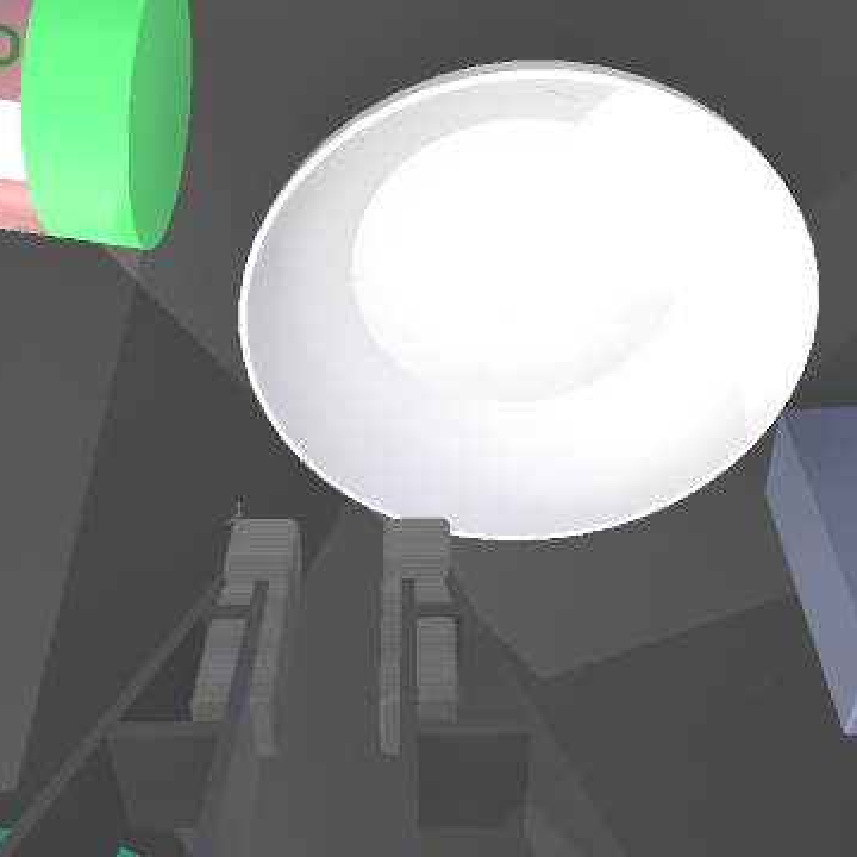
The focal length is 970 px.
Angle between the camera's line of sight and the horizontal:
48 deg
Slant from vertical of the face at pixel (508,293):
90 deg
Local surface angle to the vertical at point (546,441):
48 deg
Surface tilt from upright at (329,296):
52 deg
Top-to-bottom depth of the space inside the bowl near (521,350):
2.4 cm
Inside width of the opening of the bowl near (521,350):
9.9 cm
